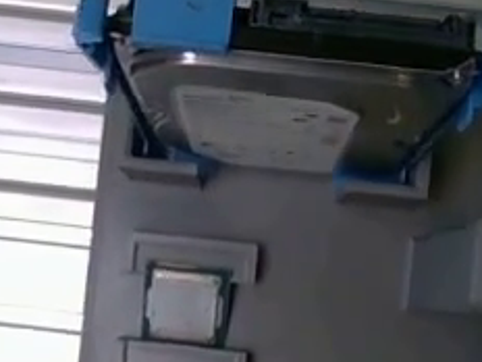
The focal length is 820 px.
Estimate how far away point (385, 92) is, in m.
0.231
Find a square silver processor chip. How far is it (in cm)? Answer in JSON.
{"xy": [183, 296], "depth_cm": 35.5}
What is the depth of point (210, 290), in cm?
35.4
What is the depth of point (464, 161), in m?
0.363
